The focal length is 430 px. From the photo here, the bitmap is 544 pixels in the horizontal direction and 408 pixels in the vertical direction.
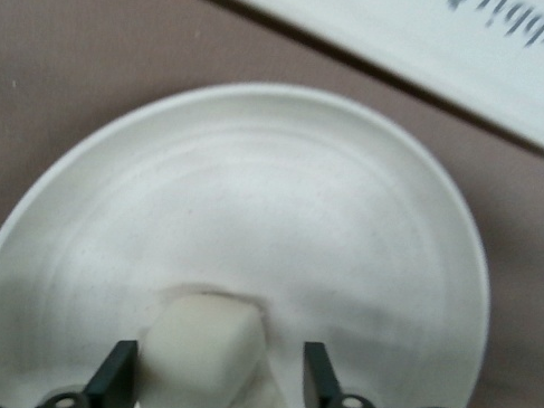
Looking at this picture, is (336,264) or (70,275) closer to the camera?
(70,275)

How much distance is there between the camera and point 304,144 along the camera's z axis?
156mm

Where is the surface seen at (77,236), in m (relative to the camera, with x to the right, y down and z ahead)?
(-0.068, 0.011, 0.147)

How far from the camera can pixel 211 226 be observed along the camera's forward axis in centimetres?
16.1

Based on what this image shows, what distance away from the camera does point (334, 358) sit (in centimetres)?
18.4

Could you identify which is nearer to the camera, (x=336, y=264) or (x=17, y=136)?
(x=17, y=136)

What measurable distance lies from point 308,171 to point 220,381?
0.079 meters

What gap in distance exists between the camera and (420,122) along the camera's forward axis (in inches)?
7.23

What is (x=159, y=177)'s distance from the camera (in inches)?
5.91

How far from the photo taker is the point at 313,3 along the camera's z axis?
15.9 centimetres

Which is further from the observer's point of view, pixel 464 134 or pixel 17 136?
pixel 464 134

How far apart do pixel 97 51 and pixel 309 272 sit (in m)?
0.112

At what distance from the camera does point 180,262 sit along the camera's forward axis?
16.1cm

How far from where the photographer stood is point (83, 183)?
0.138 metres

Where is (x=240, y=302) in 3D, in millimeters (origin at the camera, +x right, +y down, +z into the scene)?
(-12, 38, 165)

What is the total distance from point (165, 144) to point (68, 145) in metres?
0.035

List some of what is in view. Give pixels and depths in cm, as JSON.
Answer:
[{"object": "bun", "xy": [206, 371], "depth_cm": 13.8}]

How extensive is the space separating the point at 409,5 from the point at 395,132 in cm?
5.4
